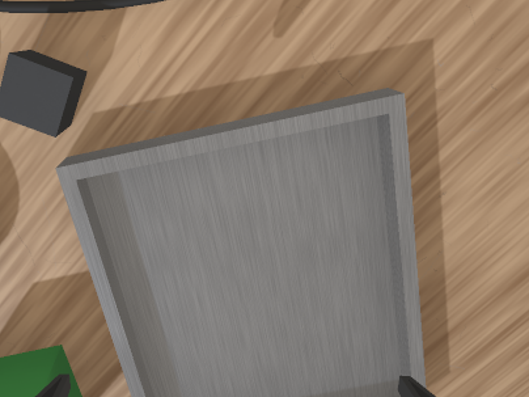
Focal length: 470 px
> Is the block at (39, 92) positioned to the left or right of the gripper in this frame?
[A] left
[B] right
A
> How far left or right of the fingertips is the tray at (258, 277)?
right 0.017 meters
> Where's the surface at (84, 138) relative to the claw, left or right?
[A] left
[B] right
A
